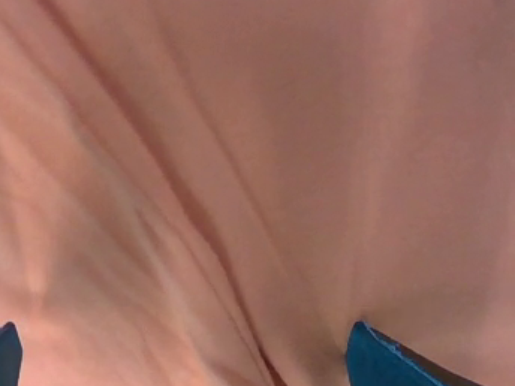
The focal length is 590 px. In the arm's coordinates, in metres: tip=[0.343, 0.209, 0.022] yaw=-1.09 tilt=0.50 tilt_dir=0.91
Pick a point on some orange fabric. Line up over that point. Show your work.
Orange fabric: pixel (183, 138)
Going straight down, the gripper lands at: (189, 322)
Gap right in the picture ≈ -0.002 m
Gap up in the picture ≈ 0.050 m
Picture right, in the arm's axes = (cos(yaw), sin(yaw)) = (cos(-1.09), sin(-1.09)) = (0.462, -0.887)
Picture up, in the arm's axes = (-sin(yaw), cos(yaw)) = (0.887, 0.462)
Move = gap right * picture right + gap up * picture up = -0.002 * (0.462, -0.887) + 0.050 * (0.887, 0.462) = (0.043, 0.025) m
Target = tip + move = (0.343, 0.209) + (0.043, 0.025) = (0.386, 0.234) m
Distance to move = sqrt(0.043^2 + 0.025^2) = 0.050 m
Lined up before the move (within 0.02 m)? 0.050 >= 0.02, so no
